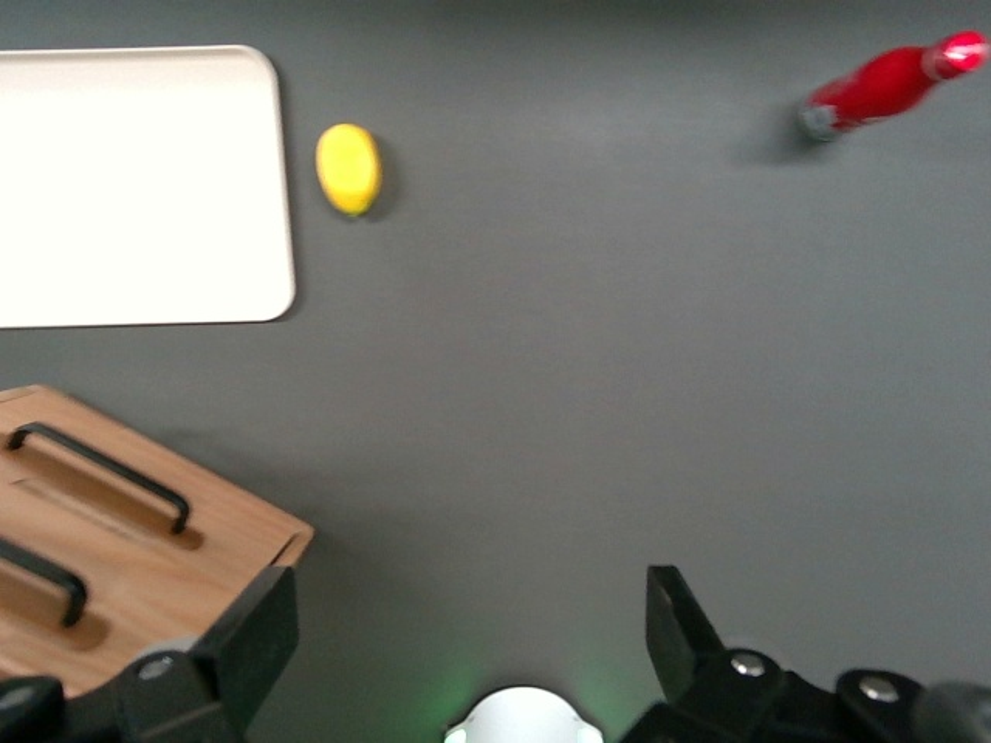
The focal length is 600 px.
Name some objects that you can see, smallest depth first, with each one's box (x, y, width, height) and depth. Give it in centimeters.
- red bottle: [799, 31, 190, 110], 47.4 cm
- wooden drawer box: [0, 387, 313, 308], 49.2 cm
- yellow lemon: [316, 124, 65, 93], 56.7 cm
- white tray: [0, 46, 294, 281], 60.7 cm

